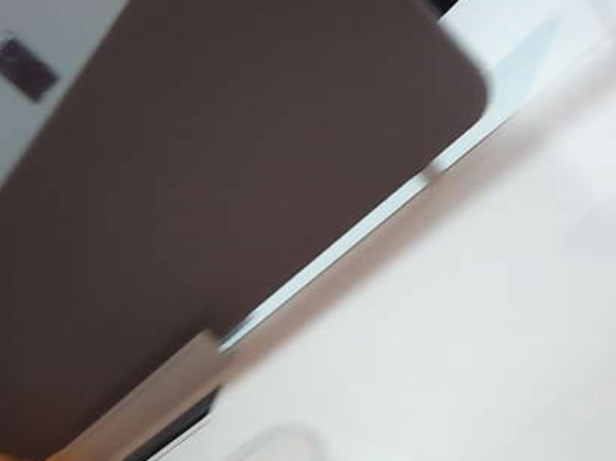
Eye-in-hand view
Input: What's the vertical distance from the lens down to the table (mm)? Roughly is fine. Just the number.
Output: 226
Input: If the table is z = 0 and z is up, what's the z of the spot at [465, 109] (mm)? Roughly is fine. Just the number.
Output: 41
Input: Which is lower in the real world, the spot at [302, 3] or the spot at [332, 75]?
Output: spot at [332, 75]
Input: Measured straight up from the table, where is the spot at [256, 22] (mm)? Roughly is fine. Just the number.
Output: 237
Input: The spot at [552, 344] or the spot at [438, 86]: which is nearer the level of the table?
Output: spot at [552, 344]
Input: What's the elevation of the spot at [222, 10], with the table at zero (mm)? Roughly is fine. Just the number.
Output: 266
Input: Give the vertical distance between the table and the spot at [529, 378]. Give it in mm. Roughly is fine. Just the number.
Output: 0
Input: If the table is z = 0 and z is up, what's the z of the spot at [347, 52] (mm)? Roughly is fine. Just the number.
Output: 157
